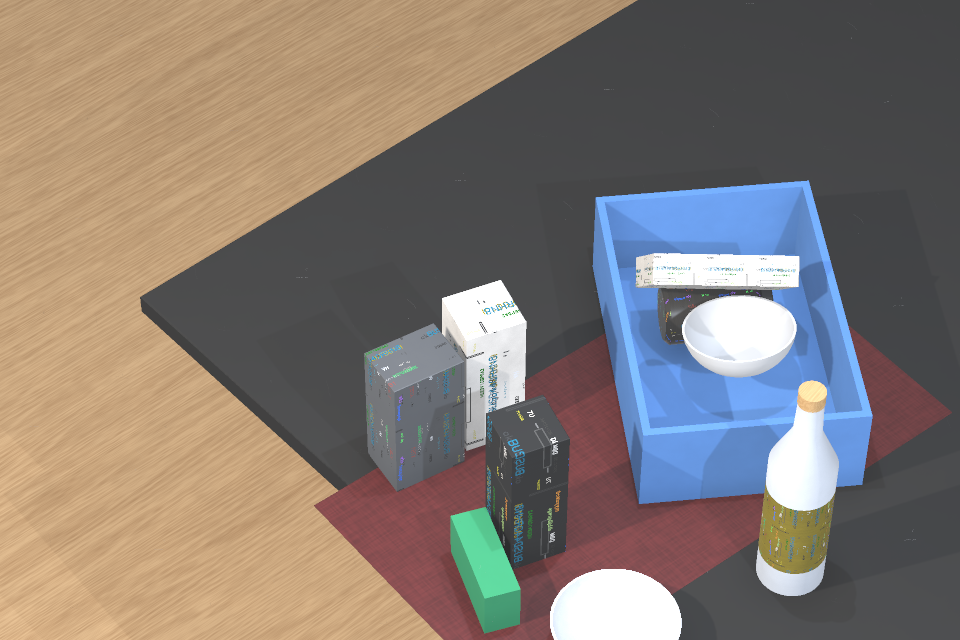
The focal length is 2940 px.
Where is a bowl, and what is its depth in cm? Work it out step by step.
Pixel: (739, 334)
Endpoints: (683, 336), (794, 336)
Size in pixels = 794 - 683 = 111 px
Real size ≈ 12.9 cm
Distance from the camera = focal length * real size / size in pixels = 2940 * 12.9 / 111 = 341.7 cm
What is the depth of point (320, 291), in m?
3.588
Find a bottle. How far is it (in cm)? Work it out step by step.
Pixel: (798, 500)
Endpoints: (765, 484), (834, 492)
Size in pixels = sqrt((834 - 765)^2 + (492 - 484)^2) = 69 px
Real size ≈ 7.5 cm
Distance from the camera = focal length * real size / size in pixels = 2940 * 7.5 / 69 = 319.6 cm
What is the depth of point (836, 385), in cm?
343.5
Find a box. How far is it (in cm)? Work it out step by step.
Pixel: (415, 407)
Endpoints: (366, 409), (464, 405)
Size in pixels = sqrt((464 - 366)^2 + (409 - 405)^2) = 98 px
Real size ≈ 11.2 cm
Distance from the camera = focal length * real size / size in pixels = 2940 * 11.2 / 98 = 336.0 cm
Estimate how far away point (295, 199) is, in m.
4.636
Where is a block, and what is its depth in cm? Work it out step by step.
Pixel: (485, 570)
Endpoints: (462, 513), (508, 626)
Size in pixels = sqrt((508 - 462)^2 + (626 - 513)^2) = 122 px
Real size ≈ 13.6 cm
Distance from the camera = focal length * real size / size in pixels = 2940 * 13.6 / 122 = 327.7 cm
